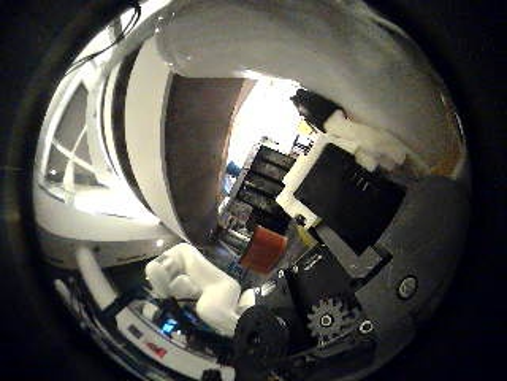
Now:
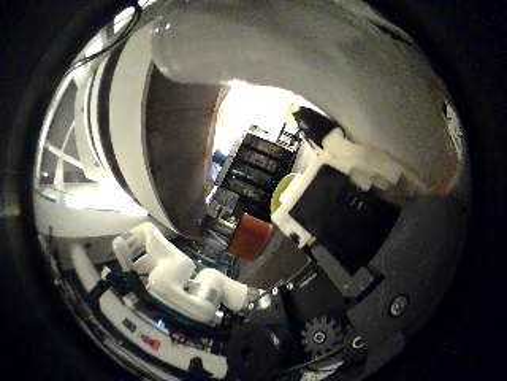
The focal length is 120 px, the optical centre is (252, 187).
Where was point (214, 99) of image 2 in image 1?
[229, 111]
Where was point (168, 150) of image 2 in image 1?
[185, 161]
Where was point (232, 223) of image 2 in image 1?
[242, 234]
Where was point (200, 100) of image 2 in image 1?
[215, 112]
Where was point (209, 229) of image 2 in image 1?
[220, 240]
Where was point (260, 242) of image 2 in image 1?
[274, 254]
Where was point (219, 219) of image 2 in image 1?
[230, 230]
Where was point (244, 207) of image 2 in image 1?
[258, 219]
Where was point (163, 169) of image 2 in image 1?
[179, 179]
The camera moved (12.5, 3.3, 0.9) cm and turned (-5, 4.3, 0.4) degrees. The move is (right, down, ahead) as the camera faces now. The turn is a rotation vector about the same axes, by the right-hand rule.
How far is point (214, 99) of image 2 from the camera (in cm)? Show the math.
In image 1: (229, 111)
Lens distortion: too large to triangulate
Depth ≈ 213.6 cm
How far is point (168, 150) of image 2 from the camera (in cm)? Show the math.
In image 1: (185, 161)
Lens distortion: too large to triangulate
Depth ≈ 171.5 cm
